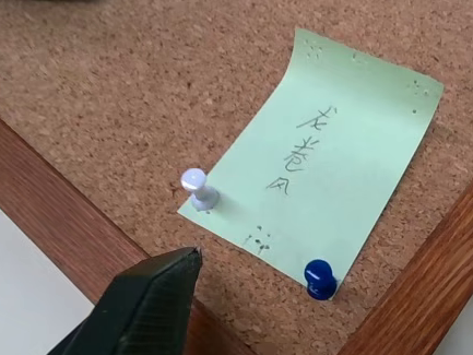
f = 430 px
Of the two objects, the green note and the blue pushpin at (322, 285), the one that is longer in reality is the green note.
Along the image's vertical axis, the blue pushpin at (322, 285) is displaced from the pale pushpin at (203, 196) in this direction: down.
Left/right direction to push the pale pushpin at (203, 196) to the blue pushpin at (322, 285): right.
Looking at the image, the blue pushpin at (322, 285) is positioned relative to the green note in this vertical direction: down.
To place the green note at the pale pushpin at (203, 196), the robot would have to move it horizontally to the left in the image.
